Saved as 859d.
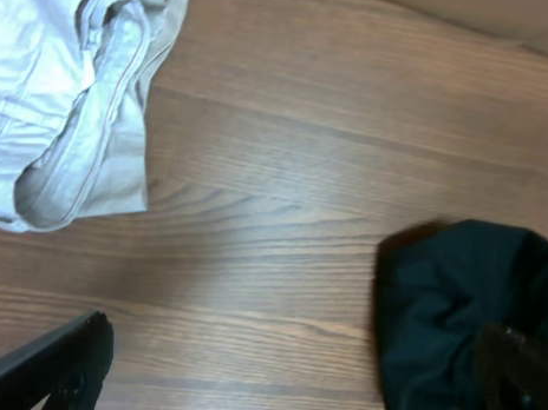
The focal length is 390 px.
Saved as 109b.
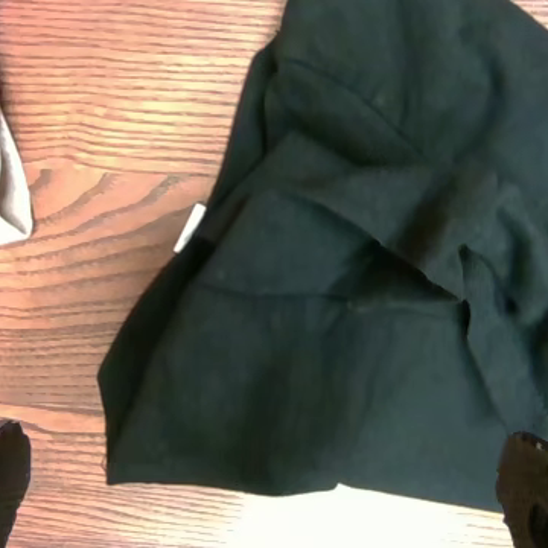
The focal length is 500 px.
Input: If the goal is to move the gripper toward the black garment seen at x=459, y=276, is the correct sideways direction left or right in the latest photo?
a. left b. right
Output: b
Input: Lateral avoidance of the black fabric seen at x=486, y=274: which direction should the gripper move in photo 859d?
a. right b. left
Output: b
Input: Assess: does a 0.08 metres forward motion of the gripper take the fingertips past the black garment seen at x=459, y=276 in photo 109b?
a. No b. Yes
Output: a
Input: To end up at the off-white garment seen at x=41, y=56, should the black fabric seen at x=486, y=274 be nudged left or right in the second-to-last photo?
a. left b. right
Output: a
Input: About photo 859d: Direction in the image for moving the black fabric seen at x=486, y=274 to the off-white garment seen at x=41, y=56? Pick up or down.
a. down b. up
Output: b
